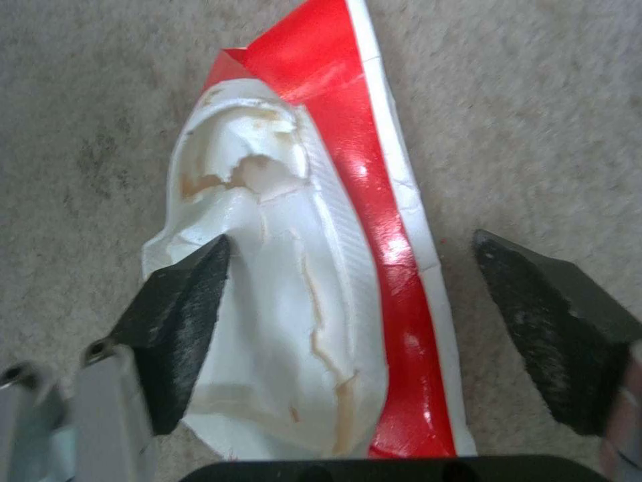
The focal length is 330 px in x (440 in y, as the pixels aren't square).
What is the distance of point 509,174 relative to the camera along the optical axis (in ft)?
0.400

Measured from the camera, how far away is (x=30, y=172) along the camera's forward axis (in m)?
0.148

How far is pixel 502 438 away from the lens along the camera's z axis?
0.397 ft

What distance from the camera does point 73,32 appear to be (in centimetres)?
15.0

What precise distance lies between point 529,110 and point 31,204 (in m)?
0.213

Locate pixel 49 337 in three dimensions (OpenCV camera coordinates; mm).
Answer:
(-119, 32, 141)

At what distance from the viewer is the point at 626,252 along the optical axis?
115 millimetres

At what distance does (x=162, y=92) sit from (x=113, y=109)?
0.024 m

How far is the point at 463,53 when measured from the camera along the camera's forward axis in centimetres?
12.6

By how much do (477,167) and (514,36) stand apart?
40 millimetres

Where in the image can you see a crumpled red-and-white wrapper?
(301,288)

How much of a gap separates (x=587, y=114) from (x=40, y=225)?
228mm

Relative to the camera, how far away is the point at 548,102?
0.121 metres

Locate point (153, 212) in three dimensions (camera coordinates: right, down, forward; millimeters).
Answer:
(-72, -9, 139)

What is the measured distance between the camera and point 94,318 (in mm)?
138
